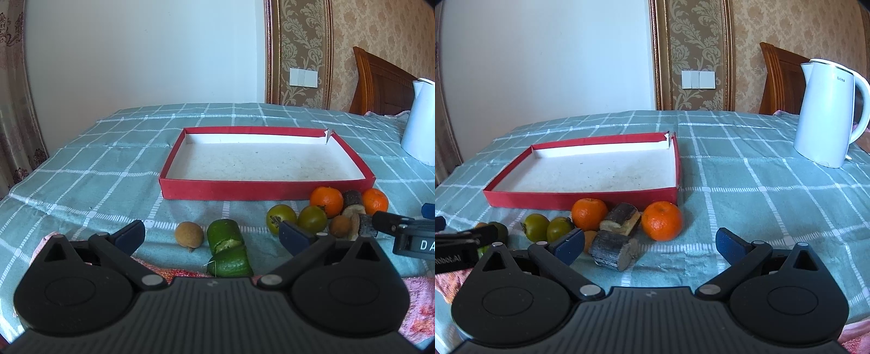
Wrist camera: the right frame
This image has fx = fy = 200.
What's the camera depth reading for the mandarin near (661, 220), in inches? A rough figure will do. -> 8
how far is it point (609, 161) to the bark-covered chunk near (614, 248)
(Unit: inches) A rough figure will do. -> 9
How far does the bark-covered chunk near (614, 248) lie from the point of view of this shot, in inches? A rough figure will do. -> 7
